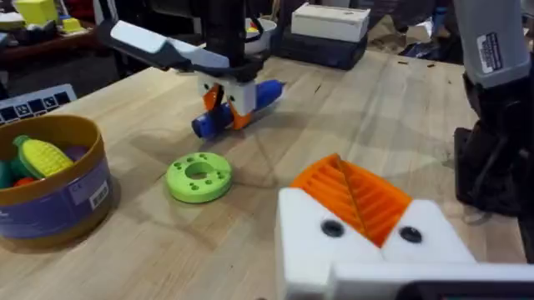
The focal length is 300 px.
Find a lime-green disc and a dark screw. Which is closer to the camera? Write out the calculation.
Lime-green disc: pixel (198, 173), depth ≈ 43.4 cm
Dark screw: pixel (410, 233), depth ≈ 11.5 cm
Depths: 11.5 < 43.4
Closer to the camera: dark screw
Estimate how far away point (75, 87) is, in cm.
283.3
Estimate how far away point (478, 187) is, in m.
0.40
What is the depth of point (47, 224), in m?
0.31
